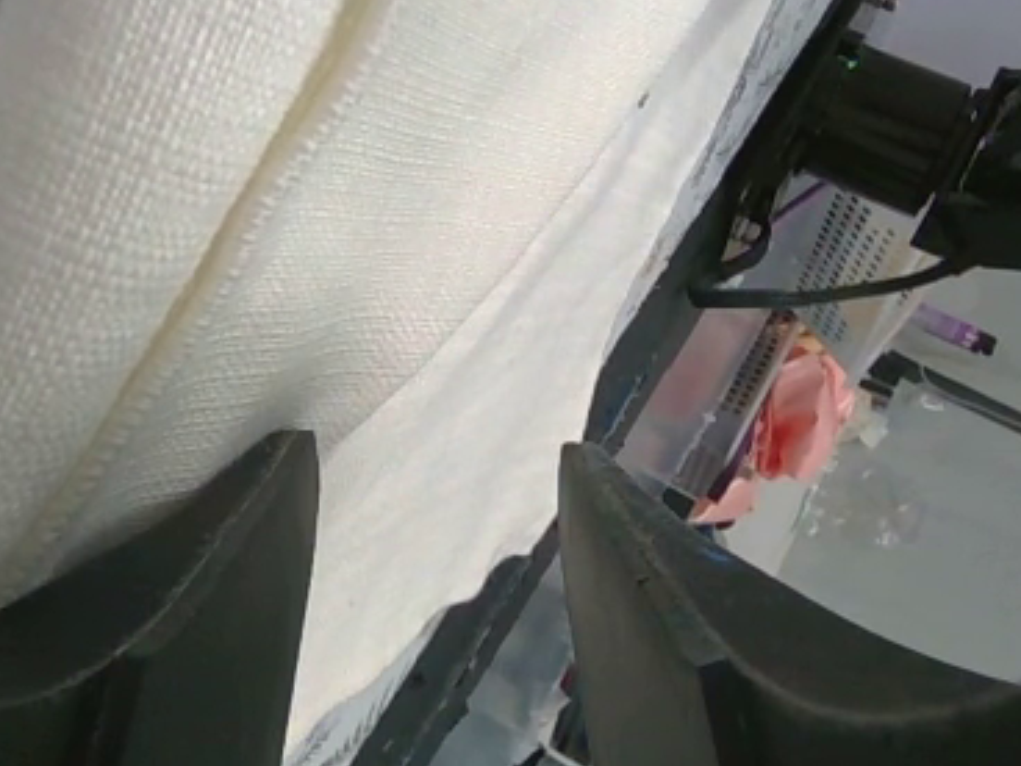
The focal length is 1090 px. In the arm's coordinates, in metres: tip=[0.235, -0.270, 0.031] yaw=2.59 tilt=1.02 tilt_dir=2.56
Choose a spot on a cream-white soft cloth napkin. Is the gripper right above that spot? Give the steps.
Cream-white soft cloth napkin: at (309, 156)
Going straight down, the gripper lands at: (344, 418)
Offset right in the image ≈ -0.004 m
Offset up in the image ≈ 0.055 m
Image right, in the arm's axes = (cos(yaw), sin(yaw)) = (cos(2.59), sin(2.59)) = (-0.852, 0.524)
Image up, in the arm's axes = (-sin(yaw), cos(yaw)) = (-0.524, -0.852)
Move = offset right · image right + offset up · image up = -0.004 · (-0.852, 0.524) + 0.055 · (-0.524, -0.852) = (-0.025, -0.049) m
Target = tip + move = (0.235, -0.270) + (-0.025, -0.049) = (0.210, -0.319) m
Length of the move = √((-0.025)² + (-0.049)²) = 0.055 m
Lined up (within 0.02 m)? 0.055 ≥ 0.02, so no
